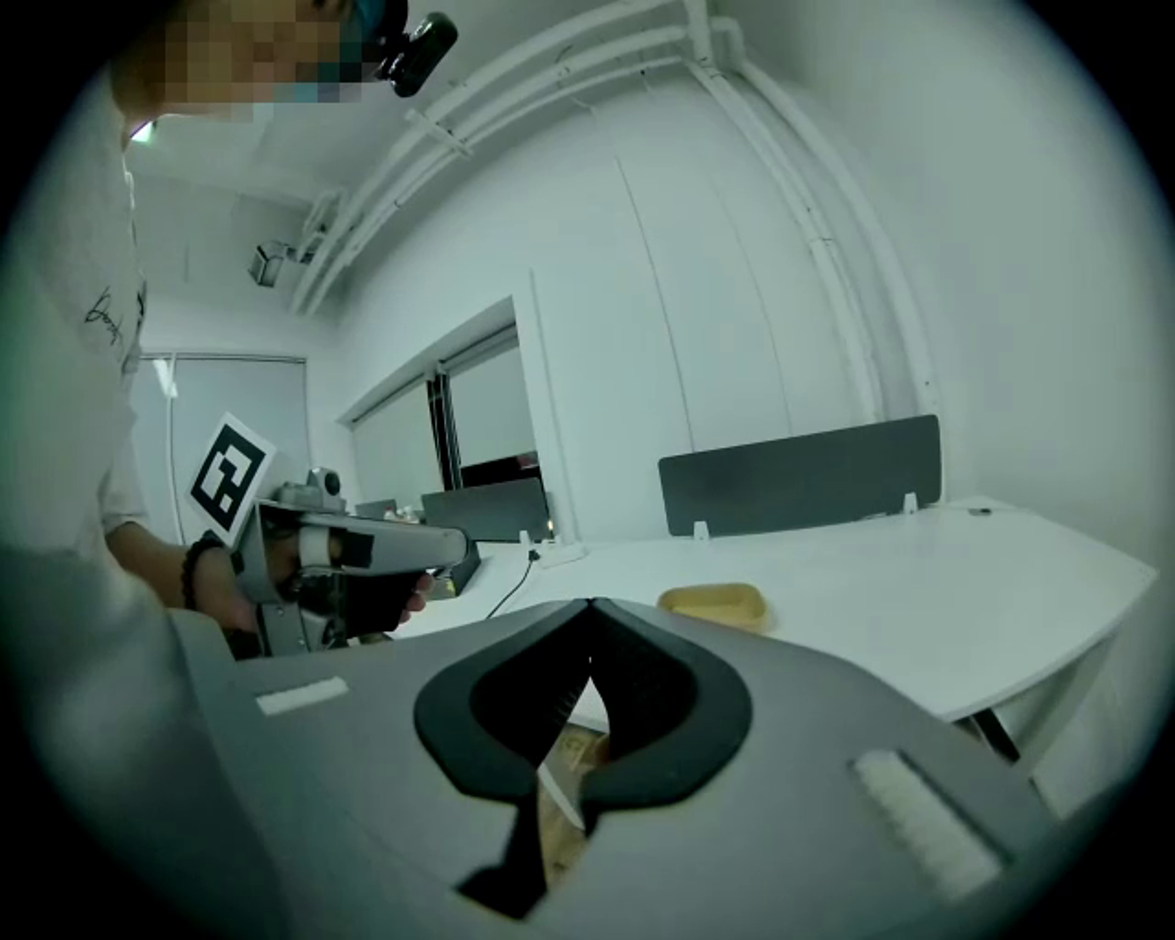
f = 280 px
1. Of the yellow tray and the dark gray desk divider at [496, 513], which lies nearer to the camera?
The yellow tray is closer to the camera.
